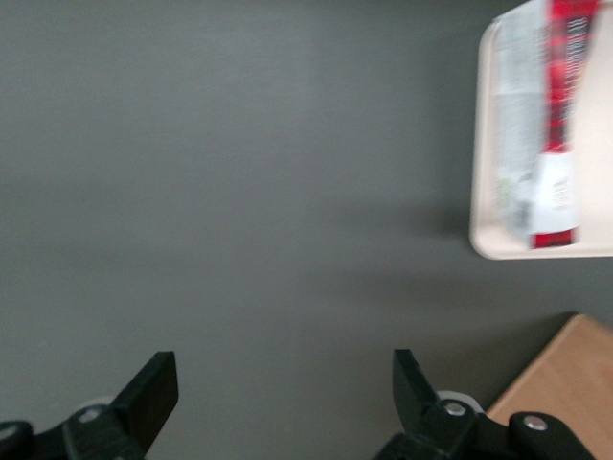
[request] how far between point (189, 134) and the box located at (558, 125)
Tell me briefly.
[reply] Point (189, 134) and the box located at (558, 125) sit about 0.38 m from each other.
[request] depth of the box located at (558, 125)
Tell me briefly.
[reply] The box located at (558, 125) has a depth from the camera of 0.30 m.
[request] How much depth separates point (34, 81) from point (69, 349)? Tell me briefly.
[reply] The depth of point (69, 349) exceeds that of point (34, 81) by 0.11 m.
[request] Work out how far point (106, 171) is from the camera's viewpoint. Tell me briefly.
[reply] Relative to the camera, point (106, 171) sits at a depth of 0.47 m.
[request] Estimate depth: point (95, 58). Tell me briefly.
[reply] The camera is separated from point (95, 58) by 0.43 m.
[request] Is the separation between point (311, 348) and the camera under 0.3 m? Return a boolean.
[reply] false
